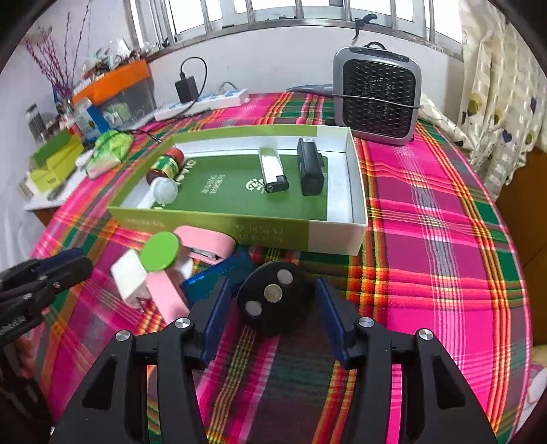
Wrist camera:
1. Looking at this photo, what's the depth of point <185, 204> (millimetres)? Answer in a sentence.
The depth of point <185, 204> is 202 mm.
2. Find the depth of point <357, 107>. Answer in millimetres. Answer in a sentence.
The depth of point <357, 107> is 217 mm.
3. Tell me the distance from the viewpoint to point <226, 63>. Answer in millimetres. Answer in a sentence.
The estimated depth of point <226, 63> from the camera is 485 mm.
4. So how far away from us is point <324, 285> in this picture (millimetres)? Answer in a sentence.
The image puts point <324, 285> at a depth of 106 mm.
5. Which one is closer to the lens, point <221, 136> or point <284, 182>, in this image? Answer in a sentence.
Looking at point <221, 136> and point <284, 182>, what sits nearer the lens is point <284, 182>.
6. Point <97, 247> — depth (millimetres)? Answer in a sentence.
The depth of point <97, 247> is 183 mm.
